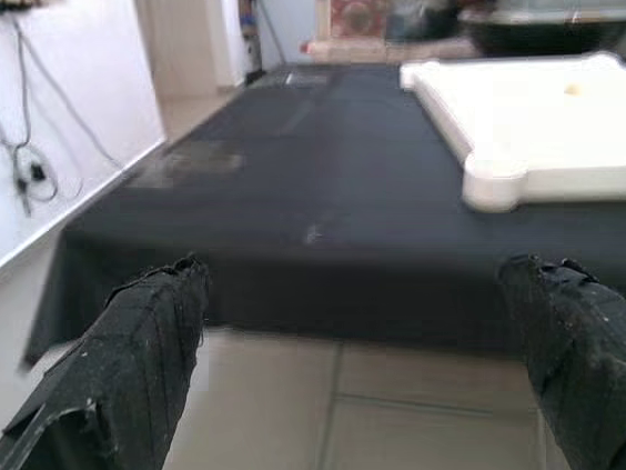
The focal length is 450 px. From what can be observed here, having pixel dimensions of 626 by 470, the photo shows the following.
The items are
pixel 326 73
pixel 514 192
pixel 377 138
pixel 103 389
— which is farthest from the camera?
pixel 326 73

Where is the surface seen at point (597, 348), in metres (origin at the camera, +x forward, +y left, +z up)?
(0.069, -0.044, -0.017)

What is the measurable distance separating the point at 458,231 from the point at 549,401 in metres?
0.29

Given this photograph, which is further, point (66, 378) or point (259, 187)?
point (259, 187)

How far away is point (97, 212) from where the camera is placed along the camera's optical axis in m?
0.42

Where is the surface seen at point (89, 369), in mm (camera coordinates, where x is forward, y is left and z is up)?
(65, 32, -19)

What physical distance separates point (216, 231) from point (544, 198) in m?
0.29

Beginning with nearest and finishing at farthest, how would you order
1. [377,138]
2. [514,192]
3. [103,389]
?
[103,389] → [514,192] → [377,138]

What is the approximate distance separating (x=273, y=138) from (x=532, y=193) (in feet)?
1.05

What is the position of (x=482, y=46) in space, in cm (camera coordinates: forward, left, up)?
(104.7, -40.0, 44.5)

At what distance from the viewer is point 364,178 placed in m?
0.47

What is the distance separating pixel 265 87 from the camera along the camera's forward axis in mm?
833

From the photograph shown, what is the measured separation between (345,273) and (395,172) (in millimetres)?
188

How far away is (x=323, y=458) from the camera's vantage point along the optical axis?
37.41 inches

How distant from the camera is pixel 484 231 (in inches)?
14.25

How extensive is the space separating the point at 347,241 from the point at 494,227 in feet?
0.40

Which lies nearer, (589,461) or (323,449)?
(589,461)

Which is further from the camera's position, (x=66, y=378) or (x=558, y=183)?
(x=558, y=183)

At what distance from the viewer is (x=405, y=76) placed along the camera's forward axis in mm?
804

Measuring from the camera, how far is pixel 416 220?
386 millimetres

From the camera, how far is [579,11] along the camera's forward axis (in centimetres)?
88.3

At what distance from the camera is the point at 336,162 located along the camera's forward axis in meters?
0.51

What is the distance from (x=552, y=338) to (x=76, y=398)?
7.8cm
